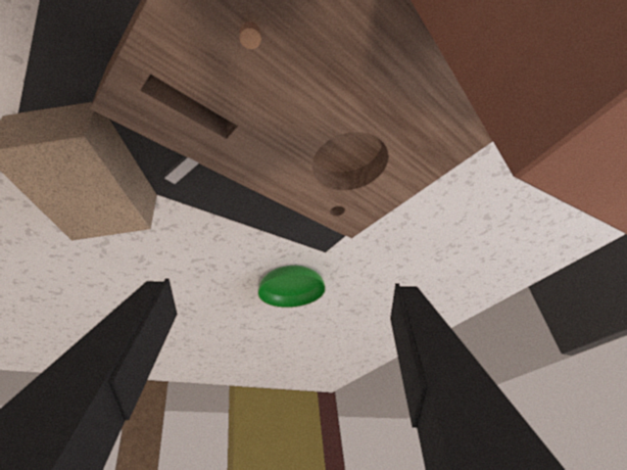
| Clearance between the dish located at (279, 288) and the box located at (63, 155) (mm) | 151 |
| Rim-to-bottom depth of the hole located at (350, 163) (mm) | 19 |
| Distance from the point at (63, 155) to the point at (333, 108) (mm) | 170 |
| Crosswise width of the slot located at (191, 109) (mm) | 12 |
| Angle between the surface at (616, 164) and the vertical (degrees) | 90 |
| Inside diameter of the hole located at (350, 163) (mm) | 52 |
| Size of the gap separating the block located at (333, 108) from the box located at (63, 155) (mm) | 27 |
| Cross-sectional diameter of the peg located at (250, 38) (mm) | 10 |
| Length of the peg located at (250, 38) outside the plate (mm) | 7 |
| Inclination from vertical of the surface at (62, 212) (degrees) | 90 |
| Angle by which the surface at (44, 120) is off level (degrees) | 90 |
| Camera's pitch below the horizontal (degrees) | 37 |
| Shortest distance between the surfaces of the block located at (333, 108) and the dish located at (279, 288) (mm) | 104 |
